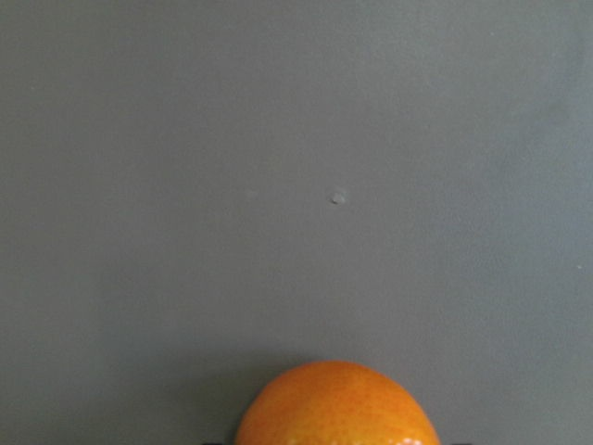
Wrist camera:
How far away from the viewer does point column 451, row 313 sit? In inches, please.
7.0
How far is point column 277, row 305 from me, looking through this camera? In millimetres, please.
175
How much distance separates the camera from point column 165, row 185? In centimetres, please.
17.4
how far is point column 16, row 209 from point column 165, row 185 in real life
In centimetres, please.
6.0
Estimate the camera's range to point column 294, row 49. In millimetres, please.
175
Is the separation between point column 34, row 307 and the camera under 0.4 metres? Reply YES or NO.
YES
